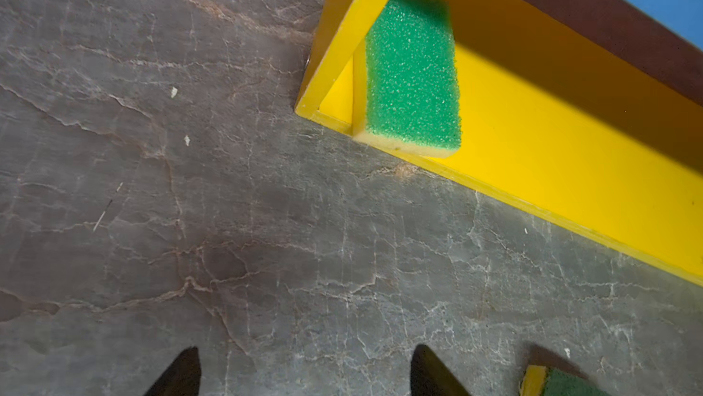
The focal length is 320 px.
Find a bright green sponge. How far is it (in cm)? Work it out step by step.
Pixel: (405, 73)
Opposite edges: (354, 71), (456, 73)
Size in pixels = √((456 - 354)² + (73 - 71)²) = 102 px
Actual size ≈ 7.1 cm
Distance from the camera = focal length × actual size / size in pixels = 320 × 7.1 / 102 = 22.3 cm
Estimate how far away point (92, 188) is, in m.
0.160
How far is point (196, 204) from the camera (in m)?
0.173
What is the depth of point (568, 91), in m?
0.284
